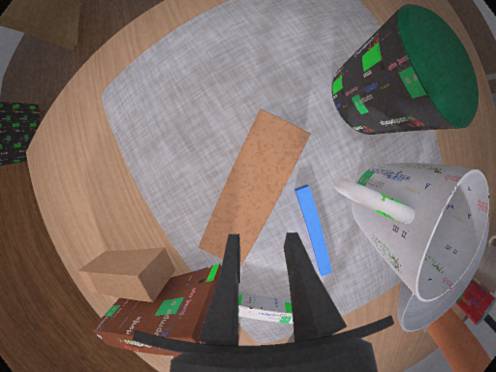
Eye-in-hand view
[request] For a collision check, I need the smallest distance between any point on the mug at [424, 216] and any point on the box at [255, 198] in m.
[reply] 0.03
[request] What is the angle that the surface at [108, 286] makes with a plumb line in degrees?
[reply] 90
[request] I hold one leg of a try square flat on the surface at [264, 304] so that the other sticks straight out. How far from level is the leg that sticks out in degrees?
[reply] 1
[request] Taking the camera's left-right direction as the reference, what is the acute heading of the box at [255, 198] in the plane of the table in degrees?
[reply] 65
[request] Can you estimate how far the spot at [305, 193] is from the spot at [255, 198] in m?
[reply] 0.05
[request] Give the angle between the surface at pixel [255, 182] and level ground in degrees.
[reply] 0
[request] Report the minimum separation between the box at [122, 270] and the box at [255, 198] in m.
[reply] 0.05
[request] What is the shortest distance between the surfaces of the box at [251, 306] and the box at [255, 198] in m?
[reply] 0.05
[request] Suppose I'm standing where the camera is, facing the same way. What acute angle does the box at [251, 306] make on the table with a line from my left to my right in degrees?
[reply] 12
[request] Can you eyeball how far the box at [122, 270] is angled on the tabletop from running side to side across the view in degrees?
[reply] 13
